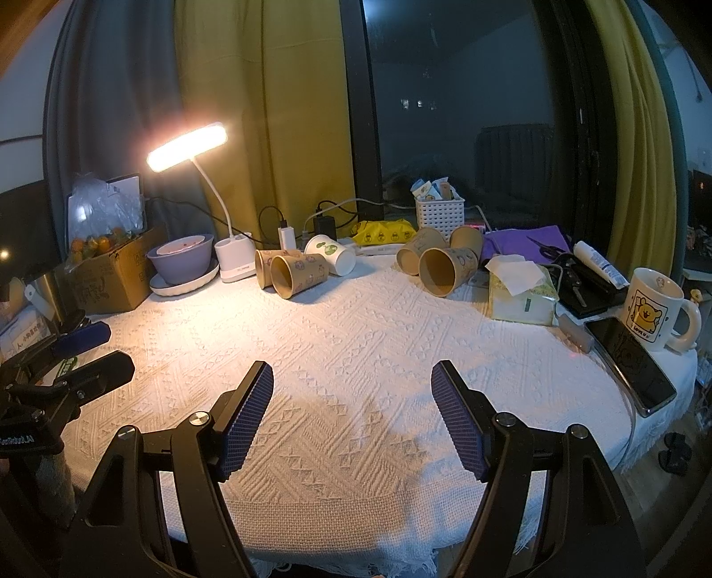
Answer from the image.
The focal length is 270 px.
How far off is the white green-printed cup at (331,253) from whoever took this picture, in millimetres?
Close to 491 mm.
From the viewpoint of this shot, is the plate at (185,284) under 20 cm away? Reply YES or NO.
NO
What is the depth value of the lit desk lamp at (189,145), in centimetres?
Somewhere near 35.9 cm.
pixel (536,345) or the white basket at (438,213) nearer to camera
Going with pixel (536,345).
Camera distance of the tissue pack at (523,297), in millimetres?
Roughly 294 mm from the viewpoint.
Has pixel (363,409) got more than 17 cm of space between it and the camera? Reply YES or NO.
YES
